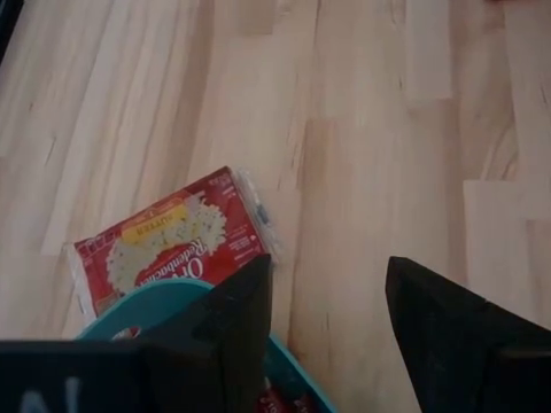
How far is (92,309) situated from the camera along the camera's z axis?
12.61 inches

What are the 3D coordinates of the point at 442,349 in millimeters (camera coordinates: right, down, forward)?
(33, 29, 71)

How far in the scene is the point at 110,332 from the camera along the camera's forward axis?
0.216 metres

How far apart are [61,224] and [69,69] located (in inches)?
7.48

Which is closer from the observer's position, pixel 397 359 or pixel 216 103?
pixel 397 359

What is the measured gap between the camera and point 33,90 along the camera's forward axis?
1.443ft

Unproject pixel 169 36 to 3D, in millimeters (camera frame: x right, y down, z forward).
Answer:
(-119, -192, 427)

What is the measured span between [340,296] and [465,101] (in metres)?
0.211

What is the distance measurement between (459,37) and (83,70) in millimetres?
406

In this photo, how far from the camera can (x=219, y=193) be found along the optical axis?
0.332m

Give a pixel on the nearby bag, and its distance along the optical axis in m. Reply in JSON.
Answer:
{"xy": [170, 246], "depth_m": 0.323}

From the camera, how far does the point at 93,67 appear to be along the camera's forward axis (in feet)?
1.424

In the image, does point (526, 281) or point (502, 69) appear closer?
point (526, 281)

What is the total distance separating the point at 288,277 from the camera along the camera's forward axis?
309 millimetres

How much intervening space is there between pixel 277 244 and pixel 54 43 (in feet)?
1.233

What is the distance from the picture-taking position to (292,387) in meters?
0.260

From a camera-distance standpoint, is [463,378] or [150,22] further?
[150,22]

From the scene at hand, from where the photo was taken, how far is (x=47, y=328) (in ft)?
1.101
